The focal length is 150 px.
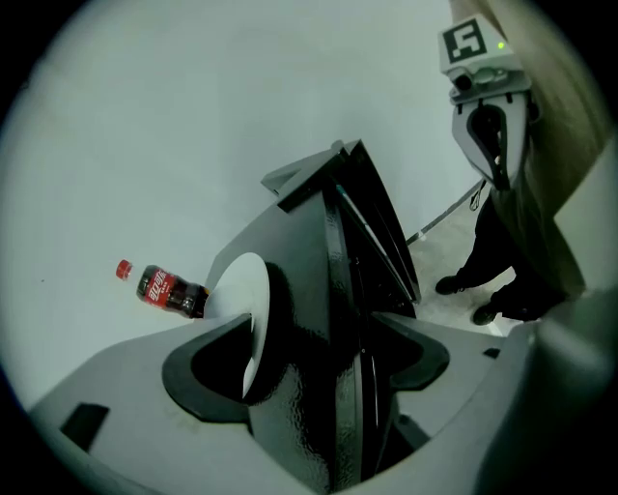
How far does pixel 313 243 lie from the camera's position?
12.5 cm

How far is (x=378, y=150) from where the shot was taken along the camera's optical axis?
0.52 metres

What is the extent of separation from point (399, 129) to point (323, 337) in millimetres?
752

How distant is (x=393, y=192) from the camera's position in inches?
26.54

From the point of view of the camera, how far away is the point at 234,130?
35.0 centimetres

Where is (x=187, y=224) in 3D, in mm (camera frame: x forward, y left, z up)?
(461, 481, 81)

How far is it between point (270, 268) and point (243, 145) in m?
0.46

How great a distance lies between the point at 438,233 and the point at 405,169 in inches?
24.90

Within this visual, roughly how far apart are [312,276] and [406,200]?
2.810ft

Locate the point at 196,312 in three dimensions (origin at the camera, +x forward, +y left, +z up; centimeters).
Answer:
(18.6, 18.6, -10.8)

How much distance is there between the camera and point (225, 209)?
49.3 cm

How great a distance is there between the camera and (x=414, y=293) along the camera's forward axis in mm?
579

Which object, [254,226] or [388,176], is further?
[388,176]

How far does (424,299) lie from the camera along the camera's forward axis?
2.579 ft

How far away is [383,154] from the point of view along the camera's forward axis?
53.2 cm

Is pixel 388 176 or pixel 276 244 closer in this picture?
pixel 276 244

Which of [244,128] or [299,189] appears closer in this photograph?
[299,189]
